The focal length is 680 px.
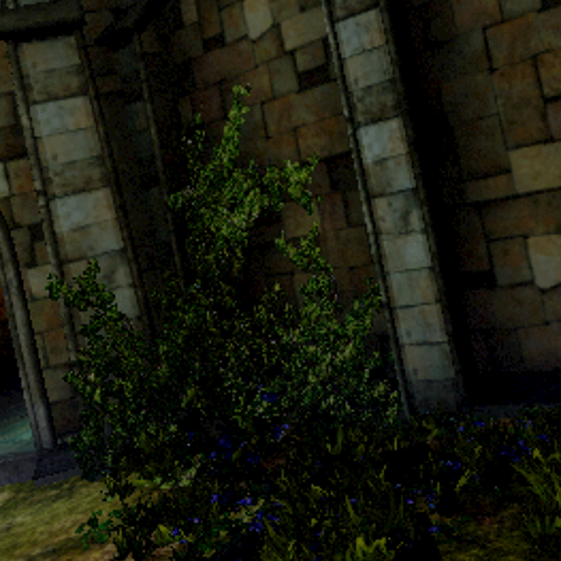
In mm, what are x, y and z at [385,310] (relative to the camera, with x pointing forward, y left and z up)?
(7151, -1121, -278)

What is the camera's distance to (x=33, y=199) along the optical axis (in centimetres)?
920

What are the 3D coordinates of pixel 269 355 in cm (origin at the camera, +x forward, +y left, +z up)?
(858, 7, -84)

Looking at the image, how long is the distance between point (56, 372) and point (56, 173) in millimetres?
2504

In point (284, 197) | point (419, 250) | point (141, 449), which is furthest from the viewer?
point (284, 197)

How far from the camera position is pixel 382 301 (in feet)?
23.5

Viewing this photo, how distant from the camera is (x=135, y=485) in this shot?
689cm

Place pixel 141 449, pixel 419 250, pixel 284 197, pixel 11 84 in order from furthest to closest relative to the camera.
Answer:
1. pixel 11 84
2. pixel 284 197
3. pixel 141 449
4. pixel 419 250

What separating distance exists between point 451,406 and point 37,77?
6199 millimetres

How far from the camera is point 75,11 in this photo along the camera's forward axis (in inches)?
336

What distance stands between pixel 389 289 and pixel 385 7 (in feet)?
9.46

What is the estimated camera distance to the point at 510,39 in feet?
20.4

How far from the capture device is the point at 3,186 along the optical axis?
9.23m

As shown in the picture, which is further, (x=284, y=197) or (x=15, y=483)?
(x=15, y=483)

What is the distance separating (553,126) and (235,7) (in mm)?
4425

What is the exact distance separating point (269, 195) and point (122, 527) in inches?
154

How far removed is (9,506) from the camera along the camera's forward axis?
8775 millimetres

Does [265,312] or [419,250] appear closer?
[419,250]

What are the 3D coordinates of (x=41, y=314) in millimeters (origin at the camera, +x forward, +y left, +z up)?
(9301, 2899, -334)

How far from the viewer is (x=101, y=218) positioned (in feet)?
28.3

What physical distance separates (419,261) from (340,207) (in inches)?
57.9

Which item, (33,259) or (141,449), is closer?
(141,449)

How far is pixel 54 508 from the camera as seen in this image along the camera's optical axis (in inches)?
317
